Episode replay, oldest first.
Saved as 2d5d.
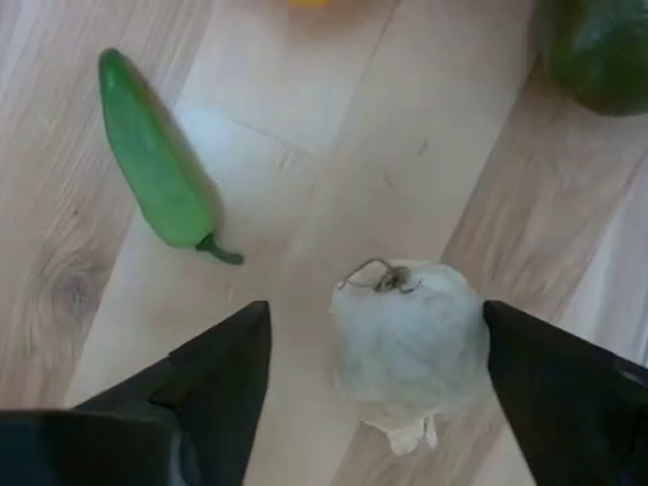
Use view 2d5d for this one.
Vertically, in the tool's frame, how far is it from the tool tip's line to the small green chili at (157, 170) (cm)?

3.6 cm up

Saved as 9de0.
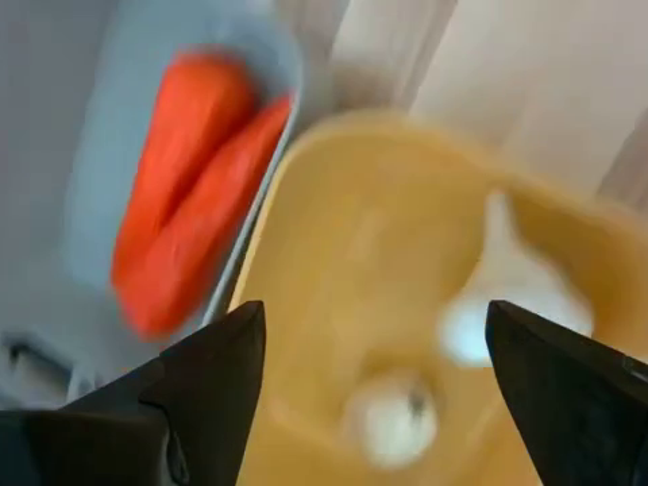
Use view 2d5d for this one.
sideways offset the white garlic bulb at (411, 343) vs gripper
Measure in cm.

0.7 cm right

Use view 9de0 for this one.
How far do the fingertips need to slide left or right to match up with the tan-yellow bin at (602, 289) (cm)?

10.1 cm right

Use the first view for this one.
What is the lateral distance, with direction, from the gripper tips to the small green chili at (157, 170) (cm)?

5.6 cm left

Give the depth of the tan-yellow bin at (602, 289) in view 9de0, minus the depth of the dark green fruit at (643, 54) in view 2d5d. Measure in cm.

9.2 cm

